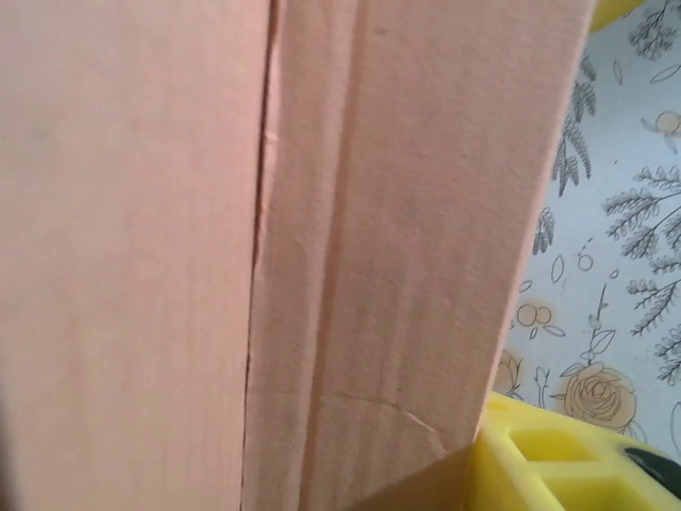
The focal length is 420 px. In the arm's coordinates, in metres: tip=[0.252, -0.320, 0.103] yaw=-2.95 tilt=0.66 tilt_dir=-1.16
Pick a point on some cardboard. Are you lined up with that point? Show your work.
Cardboard: at (319, 245)
Where the gripper would land, going straight down: (352, 407)
Offset right in the image ≈ 0.002 m
Offset up in the image ≈ 0.029 m
Image right, in the arm's axes = (cos(yaw), sin(yaw)) = (cos(-2.95), sin(-2.95)) = (-0.982, -0.190)
Image up, in the arm's axes = (-sin(yaw), cos(yaw)) = (0.190, -0.982)
Move = offset right · image right + offset up · image up = 0.002 · (-0.982, -0.190) + 0.029 · (0.190, -0.982) = (0.004, -0.029) m
Target = tip + move = (0.252, -0.320) + (0.004, -0.029) = (0.256, -0.349) m
Distance to move = √(0.004² + (-0.029)²) = 0.029 m
Lined up (within 0.02 m)? 0.029 ≥ 0.02, so no
